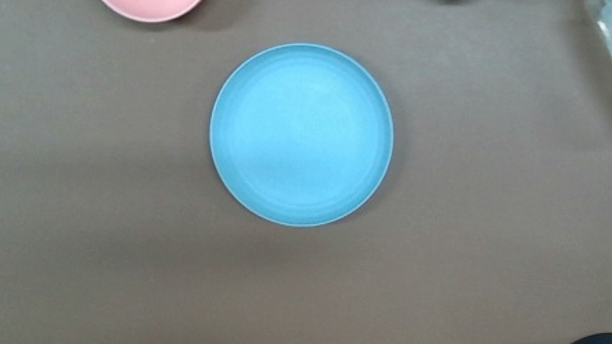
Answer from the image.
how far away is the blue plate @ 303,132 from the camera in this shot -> 59.9 cm
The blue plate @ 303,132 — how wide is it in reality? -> 20.3 cm
